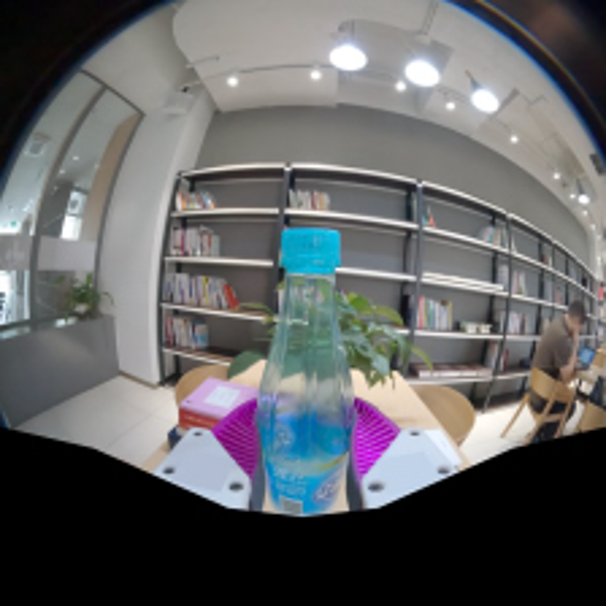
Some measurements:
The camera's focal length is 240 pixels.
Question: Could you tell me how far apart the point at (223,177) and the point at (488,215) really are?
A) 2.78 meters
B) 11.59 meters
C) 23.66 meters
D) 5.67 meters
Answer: A

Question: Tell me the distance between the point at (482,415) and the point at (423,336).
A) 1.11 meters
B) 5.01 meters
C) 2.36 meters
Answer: A

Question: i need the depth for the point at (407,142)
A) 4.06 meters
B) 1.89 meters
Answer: B

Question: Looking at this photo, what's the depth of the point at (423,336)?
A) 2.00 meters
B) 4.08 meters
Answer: A

